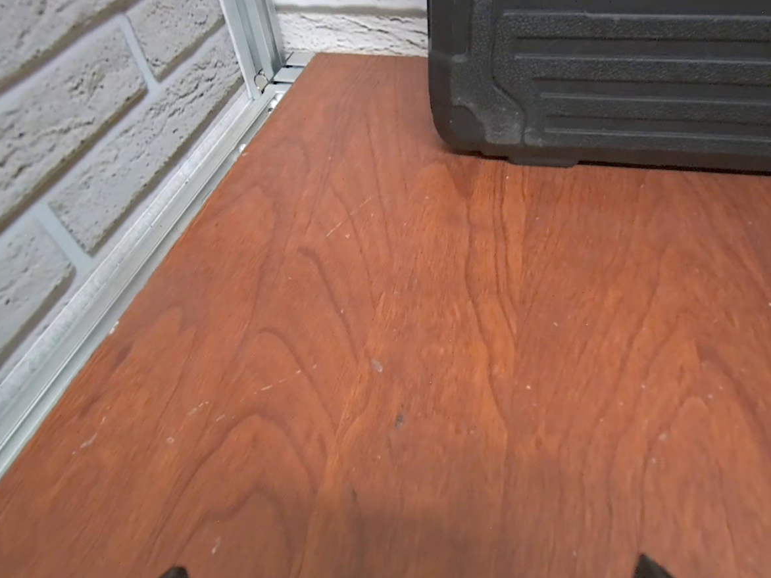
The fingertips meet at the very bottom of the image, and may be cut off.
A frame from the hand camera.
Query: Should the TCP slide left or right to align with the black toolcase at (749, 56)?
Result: right
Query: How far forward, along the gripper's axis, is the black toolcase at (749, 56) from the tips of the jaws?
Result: around 171 mm
